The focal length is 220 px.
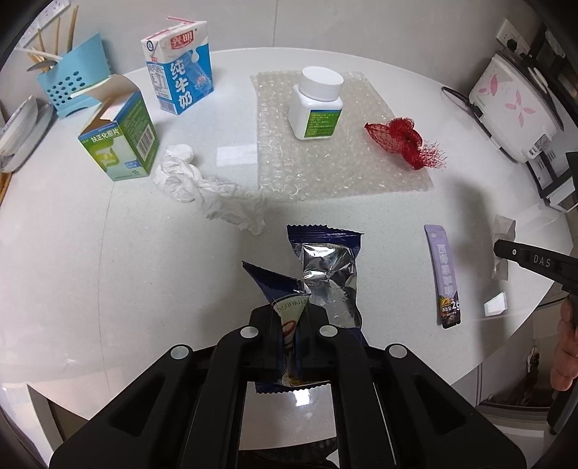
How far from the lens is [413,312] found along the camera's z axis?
0.530 feet

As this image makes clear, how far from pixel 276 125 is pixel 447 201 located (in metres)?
0.215

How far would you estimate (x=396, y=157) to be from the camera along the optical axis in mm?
217

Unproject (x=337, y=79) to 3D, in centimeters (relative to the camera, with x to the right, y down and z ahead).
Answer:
(4.3, -13.5, 15.2)

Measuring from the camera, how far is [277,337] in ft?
0.248

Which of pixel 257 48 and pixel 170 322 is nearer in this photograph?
pixel 170 322

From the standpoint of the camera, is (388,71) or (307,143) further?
(388,71)

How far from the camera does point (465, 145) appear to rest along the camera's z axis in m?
0.266

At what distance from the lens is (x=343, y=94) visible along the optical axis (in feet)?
0.832

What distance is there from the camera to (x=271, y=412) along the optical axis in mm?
126

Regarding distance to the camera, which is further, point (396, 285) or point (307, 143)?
point (307, 143)

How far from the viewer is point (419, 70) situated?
1.115ft

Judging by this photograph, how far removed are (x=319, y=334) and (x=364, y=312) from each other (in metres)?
0.104

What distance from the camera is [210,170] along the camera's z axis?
0.191m

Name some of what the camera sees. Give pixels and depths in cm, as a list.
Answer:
- white round table (108, 253): 15.3 cm
- open green box (117, 134): 12.6 cm
- white pill bottle (317, 105): 16.5 cm
- bubble wrap sheet (325, 162): 20.4 cm
- purple coffee sachet (445, 276): 17.2 cm
- milk carton (179, 69): 16.8 cm

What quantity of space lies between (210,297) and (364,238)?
132 mm

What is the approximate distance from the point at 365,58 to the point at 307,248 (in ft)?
1.518

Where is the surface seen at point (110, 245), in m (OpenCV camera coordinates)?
(-0.161, 0.008, 0.156)
